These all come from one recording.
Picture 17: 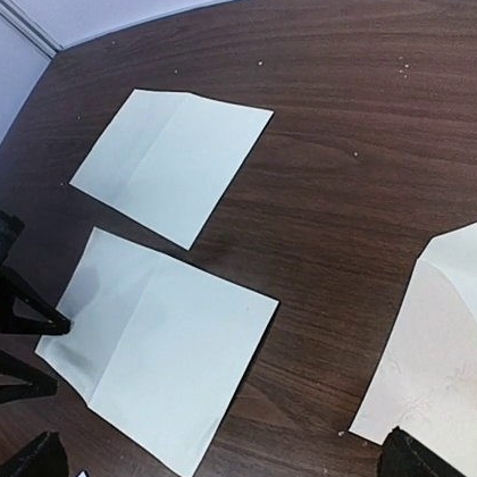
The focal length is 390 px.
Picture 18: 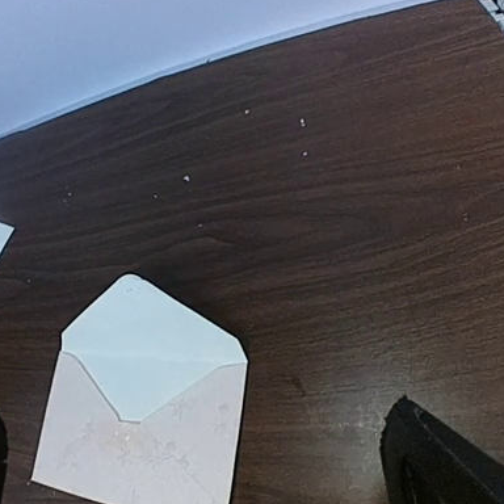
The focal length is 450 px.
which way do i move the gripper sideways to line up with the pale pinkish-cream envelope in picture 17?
right
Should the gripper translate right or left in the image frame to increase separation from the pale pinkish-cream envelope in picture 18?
right
